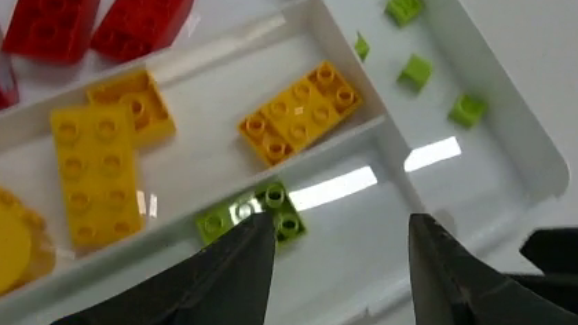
If the yellow brick @ (95,134) tows the green brick @ (403,7) behind it, which way is the pair heading in the image, left or right?

left

If the photo were rotated 180 degrees, which side of the green brick @ (403,7) would the yellow brick @ (95,134) be on, left or right?

right

Turn the image upside down: which of the yellow brick @ (95,134) or the green brick @ (403,7) would now appear higher?

the yellow brick

